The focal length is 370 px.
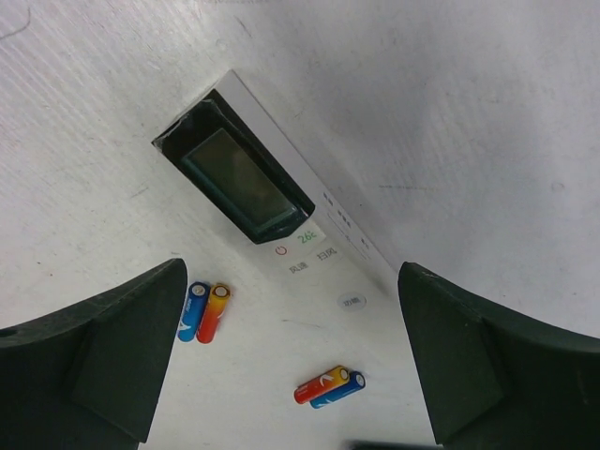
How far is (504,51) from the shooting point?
11.2cm

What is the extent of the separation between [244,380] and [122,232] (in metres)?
0.136

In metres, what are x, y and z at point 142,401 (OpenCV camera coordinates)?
(-0.046, 0.053, 0.108)

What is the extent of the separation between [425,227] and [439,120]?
0.048 meters

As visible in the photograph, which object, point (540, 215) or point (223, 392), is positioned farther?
point (223, 392)

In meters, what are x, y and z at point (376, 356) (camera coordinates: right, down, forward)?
(0.047, 0.079, 0.220)

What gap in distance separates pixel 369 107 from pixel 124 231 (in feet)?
0.405

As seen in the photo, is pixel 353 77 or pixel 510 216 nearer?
pixel 353 77

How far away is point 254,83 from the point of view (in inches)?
4.92

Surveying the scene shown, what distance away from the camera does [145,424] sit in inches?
4.34

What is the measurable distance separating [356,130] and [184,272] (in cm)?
8.7

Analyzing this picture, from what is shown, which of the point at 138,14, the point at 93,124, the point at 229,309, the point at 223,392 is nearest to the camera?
the point at 138,14

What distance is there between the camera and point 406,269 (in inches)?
5.50

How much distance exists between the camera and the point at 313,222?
0.129 meters

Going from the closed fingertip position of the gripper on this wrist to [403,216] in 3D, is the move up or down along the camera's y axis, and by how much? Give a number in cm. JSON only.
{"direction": "up", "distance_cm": 2.2}

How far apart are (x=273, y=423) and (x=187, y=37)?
275 mm

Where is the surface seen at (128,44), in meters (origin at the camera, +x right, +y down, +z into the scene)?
(-0.055, -0.059, 0.120)

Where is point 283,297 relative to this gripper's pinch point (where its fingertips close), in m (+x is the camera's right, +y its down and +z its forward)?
(-0.005, 0.020, 0.043)

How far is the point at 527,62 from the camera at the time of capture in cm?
11.4

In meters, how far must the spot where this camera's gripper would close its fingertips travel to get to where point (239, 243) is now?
0.034

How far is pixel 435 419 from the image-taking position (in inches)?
4.34

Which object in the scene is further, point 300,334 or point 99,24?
point 300,334

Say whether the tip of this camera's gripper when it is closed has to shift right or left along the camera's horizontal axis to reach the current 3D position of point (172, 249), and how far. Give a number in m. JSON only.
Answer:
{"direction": "left", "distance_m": 0.057}

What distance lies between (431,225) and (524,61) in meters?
0.068

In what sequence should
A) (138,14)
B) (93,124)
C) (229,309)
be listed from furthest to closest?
(229,309) → (93,124) → (138,14)

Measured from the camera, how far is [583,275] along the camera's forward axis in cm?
16.7

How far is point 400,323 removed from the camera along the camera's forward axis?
0.199 meters
